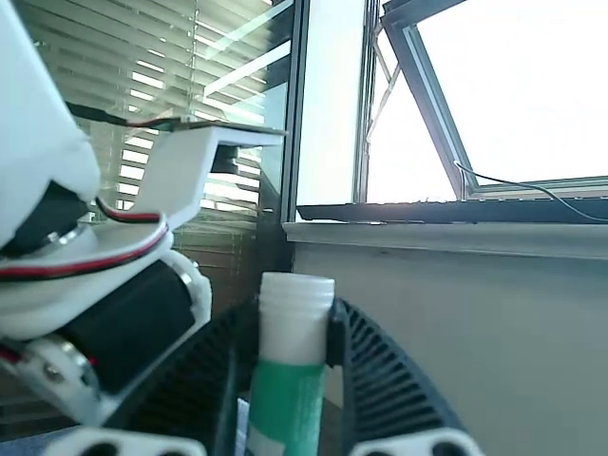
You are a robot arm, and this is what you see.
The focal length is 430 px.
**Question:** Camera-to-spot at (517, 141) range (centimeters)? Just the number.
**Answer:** 89.3

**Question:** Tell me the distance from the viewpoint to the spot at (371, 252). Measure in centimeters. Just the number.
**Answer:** 61.8

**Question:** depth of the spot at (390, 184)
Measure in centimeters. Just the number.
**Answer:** 88.4

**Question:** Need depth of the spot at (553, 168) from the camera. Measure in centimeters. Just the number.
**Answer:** 86.7

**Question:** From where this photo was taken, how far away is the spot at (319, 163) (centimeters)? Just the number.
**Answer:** 78.4

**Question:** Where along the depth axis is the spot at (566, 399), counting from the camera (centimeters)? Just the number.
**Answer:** 40.9

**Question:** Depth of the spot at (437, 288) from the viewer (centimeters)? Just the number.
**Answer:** 52.8

